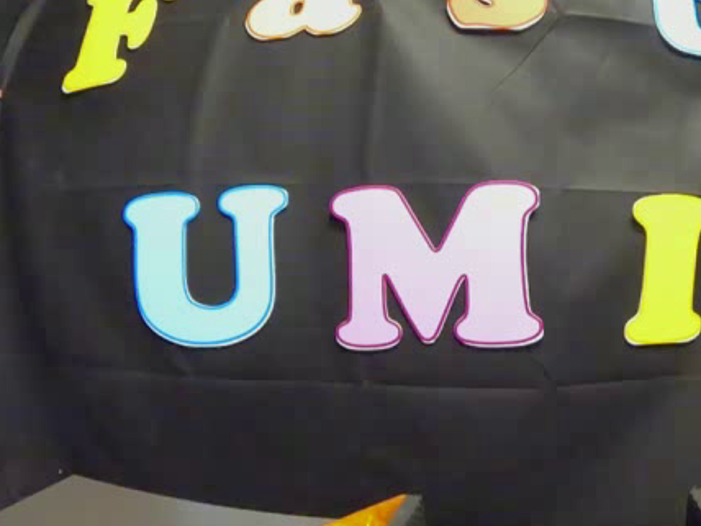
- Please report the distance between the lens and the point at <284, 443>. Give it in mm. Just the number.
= 947
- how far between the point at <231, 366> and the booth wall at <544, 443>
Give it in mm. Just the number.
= 588
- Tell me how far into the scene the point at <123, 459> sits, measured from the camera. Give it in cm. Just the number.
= 100.4
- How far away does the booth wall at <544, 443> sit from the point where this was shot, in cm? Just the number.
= 85.9
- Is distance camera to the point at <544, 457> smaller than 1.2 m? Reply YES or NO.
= YES.
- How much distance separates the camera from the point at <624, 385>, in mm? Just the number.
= 831
